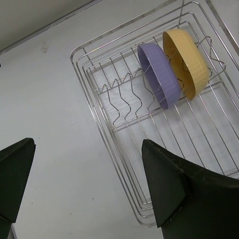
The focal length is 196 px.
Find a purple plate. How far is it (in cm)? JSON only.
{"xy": [160, 74], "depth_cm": 34.3}
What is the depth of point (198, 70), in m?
0.332
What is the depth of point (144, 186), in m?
0.478
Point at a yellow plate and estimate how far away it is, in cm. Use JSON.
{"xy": [187, 62], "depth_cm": 33.2}
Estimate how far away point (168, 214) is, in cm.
9.5
